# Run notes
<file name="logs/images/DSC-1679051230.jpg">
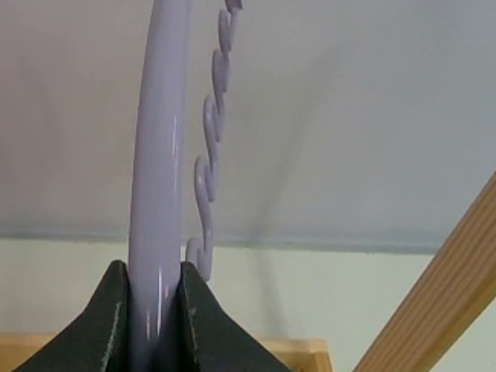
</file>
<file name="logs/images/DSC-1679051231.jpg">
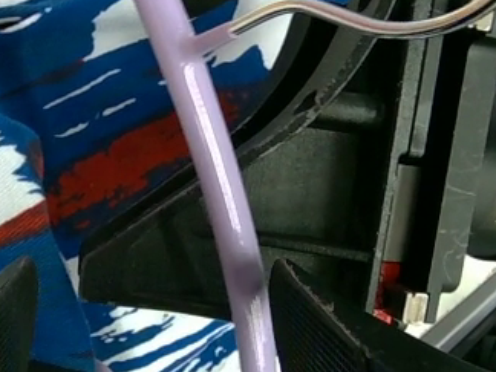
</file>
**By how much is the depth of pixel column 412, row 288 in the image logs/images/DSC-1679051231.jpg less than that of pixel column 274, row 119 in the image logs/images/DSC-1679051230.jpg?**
50.5 cm

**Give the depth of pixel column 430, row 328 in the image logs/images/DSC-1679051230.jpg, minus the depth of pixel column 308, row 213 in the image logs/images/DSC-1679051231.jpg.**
25.1 cm

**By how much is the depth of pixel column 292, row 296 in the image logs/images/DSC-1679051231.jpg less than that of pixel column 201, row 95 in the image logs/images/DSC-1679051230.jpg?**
51.1 cm

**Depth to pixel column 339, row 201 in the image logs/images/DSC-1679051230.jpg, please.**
About 79.7 cm

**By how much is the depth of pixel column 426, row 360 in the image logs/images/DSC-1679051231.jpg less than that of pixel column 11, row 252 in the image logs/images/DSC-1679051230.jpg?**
64.0 cm

